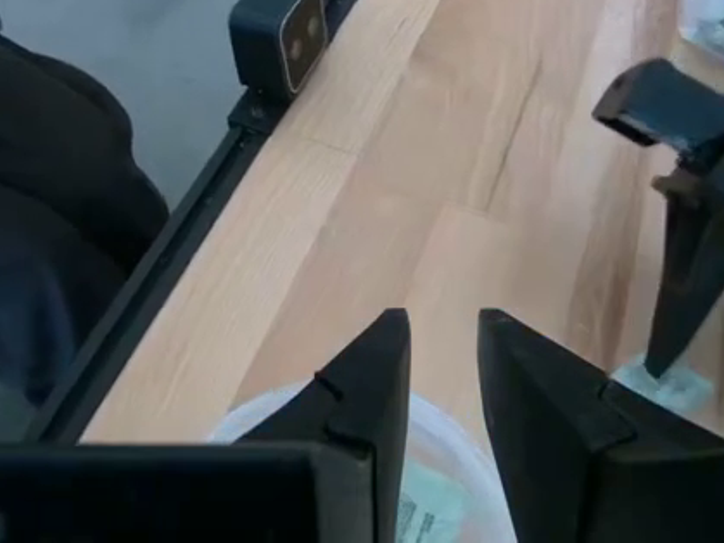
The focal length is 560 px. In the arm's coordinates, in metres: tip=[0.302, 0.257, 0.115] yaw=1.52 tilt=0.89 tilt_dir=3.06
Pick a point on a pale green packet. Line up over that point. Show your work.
Pale green packet: pixel (431, 497)
Spot straight below the gripper: (400, 445)
Offset right in the picture ≈ 0.010 m
Offset up in the picture ≈ -0.018 m
Picture right, in the arm's axes = (cos(yaw), sin(yaw)) = (cos(1.52), sin(1.52)) = (0.051, 0.999)
Picture up, in the arm's axes = (-sin(yaw), cos(yaw)) = (-0.999, 0.051)
Move = offset right · picture right + offset up · picture up = 0.010 · (0.051, 0.999) + (-0.018) · (-0.999, 0.051) = (0.018, 0.009) m
New position = tip + move = (0.302, 0.257) + (0.018, 0.009) = (0.320, 0.266) m
Length of the move = √(0.018² + 0.009²) = 0.02012 m
Lined up before the move (within 0.02 m)? 0.02012 ≥ 0.02, so no
